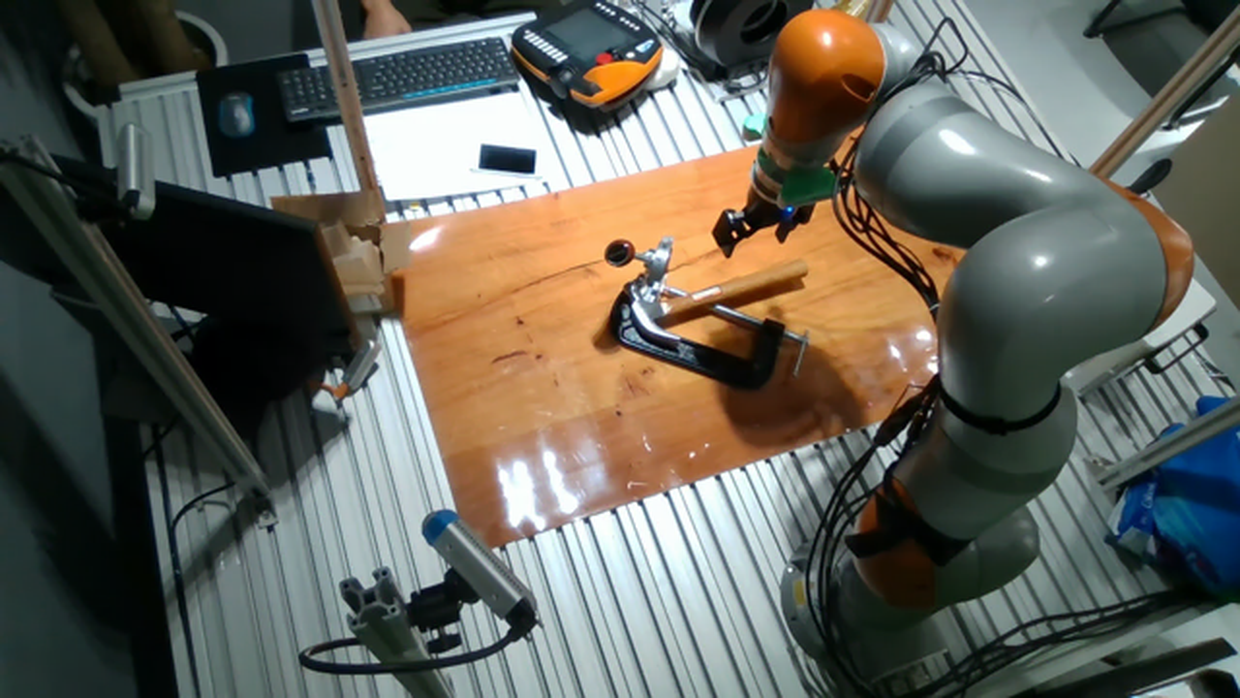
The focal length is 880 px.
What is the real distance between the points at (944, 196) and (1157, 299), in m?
0.202
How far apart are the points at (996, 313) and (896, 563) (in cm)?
34.9
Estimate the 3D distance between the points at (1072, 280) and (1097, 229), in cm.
6.1
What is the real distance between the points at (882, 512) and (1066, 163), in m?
0.399
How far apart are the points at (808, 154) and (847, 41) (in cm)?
15.6
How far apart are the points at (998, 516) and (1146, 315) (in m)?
0.262
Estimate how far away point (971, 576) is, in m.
0.950
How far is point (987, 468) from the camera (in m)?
0.851
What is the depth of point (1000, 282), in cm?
71.2
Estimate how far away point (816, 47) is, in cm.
95.1
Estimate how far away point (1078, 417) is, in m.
0.834
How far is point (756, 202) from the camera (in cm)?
121.6
